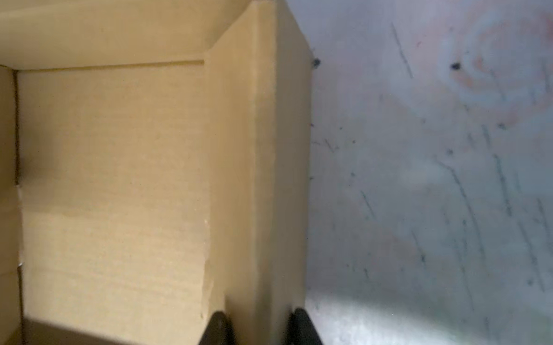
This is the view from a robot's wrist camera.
Need depth of the box at (111, 169) from the camera. -> The box at (111, 169) sits about 14.0 cm away.
the depth at point (6, 268)? -> About 15.2 cm.
From where this photo was taken, how far away is point (206, 258)? -> Around 13.2 cm.
Between point (489, 81) and point (134, 91), what's closest to the camera? -> Point (489, 81) is closer to the camera.
Range to point (333, 42)? -> It's about 10.9 cm away.
Checking: how far is point (342, 184) from my camera right now? -> Maybe 11.4 cm.
What depth does the camera see point (414, 275) at? -> 11.1 cm or so.
Straight-line distance, point (206, 258) to the box at (111, 169)? -> Roughly 5.9 cm in a straight line.
